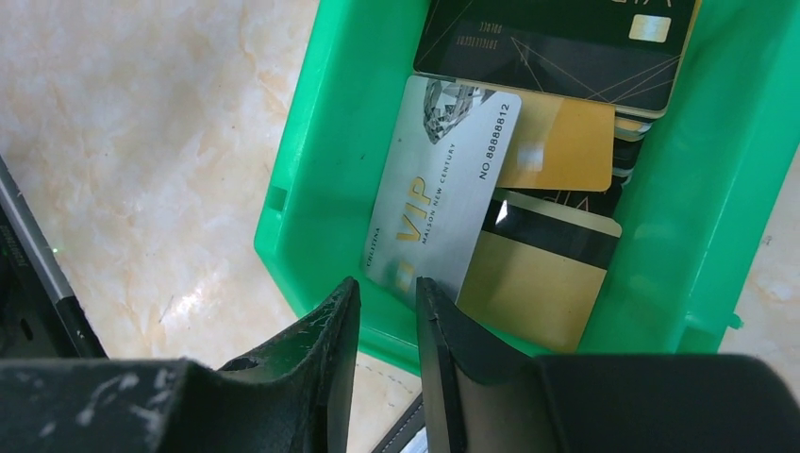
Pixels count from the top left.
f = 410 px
> Need the left-right offset of the pale grey credit card at pixel (457, 118) wrt the fingertips. Report lengths in centimeters. Reply in plain English.
Just about 2.4 cm to the right.
> Horizontal alignment with the black VIP card at pixel (584, 49) requires moving which way, left or right? Reply in plain English.
The answer is right.
> Which way should I jog the tool to line it up with the green bin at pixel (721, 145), left or right? Reply in plain English.
That's right.
> How far ahead along the tool axis is the pale grey credit card at pixel (457, 118) from the TCP, in centimeters? Reply in plain English.
Still 4.1 cm.
> If the end effector travels 3.7 cm straight along where it's pointed, does it stop short of the black VIP card at pixel (584, 49)? Write 1 for yes and 0 for no.
1
> What distance separates the green bin from the camera, in centimeters? Reply in plain English.
Somewhere near 9.7 cm.
